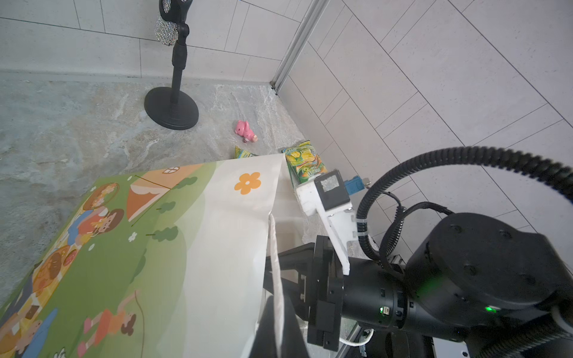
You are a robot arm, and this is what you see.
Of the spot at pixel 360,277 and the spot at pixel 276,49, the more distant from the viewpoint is the spot at pixel 276,49.
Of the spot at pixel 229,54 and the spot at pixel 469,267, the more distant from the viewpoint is the spot at pixel 229,54.
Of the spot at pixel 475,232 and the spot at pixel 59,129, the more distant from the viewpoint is the spot at pixel 59,129.
